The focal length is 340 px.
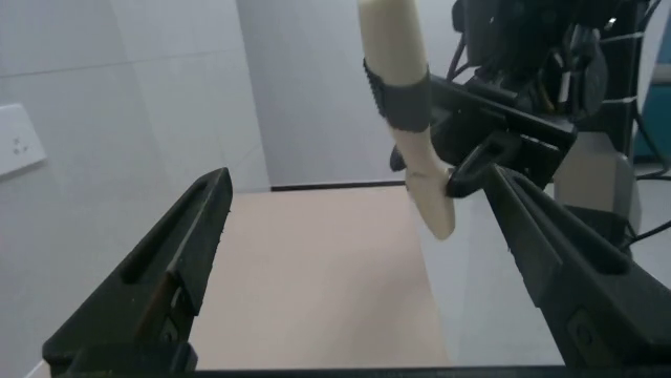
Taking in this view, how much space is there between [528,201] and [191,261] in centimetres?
10.0

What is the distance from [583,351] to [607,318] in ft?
0.04

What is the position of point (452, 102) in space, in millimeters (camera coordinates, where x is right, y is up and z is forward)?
(81, 64, 233)

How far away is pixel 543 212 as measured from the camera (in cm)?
10.0

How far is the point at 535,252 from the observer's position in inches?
3.81

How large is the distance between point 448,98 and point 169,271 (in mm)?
210

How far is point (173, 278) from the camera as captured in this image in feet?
0.28

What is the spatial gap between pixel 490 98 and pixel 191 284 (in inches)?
8.51

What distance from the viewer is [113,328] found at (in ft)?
0.23

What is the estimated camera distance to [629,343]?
6.7 cm

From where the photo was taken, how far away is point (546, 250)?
0.297ft

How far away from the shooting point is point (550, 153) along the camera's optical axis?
0.707 feet

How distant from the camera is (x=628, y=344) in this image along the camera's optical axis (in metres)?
0.07

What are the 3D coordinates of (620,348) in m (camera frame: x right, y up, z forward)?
(0.058, -0.031, 0.069)

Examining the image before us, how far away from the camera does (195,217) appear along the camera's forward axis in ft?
0.33

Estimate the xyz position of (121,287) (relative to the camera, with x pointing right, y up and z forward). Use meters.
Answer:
(-0.049, -0.021, 0.078)
